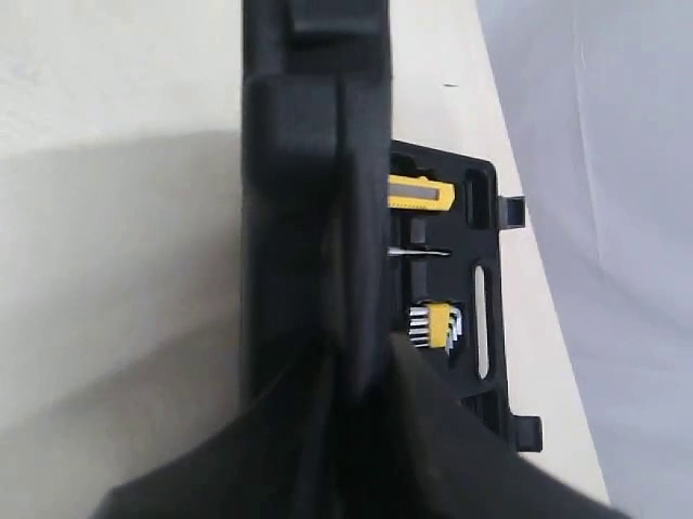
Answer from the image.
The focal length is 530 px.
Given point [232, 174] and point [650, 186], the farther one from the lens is point [650, 186].
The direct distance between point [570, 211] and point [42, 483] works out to 0.777 meters.
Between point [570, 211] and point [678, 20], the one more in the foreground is point [678, 20].
